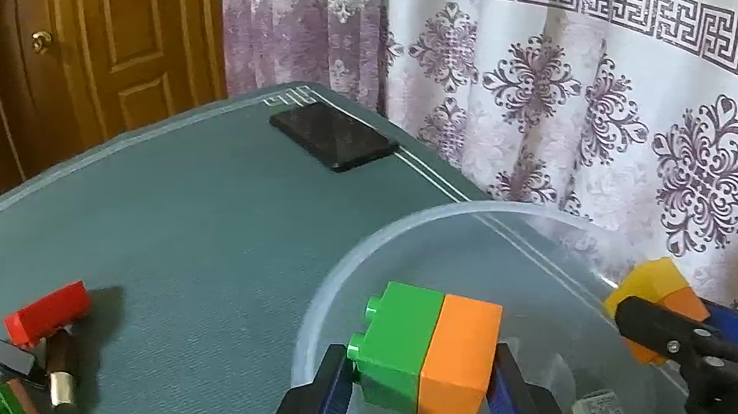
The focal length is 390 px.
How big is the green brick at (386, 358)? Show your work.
Actual span: about 4.0 cm
Opposite edges: (375, 405), (404, 284)
Span in the image = sqrt((404 - 375)^2 + (405 - 284)^2) = 124 px
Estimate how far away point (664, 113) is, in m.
0.281
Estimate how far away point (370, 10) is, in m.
0.460
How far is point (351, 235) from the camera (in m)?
0.280
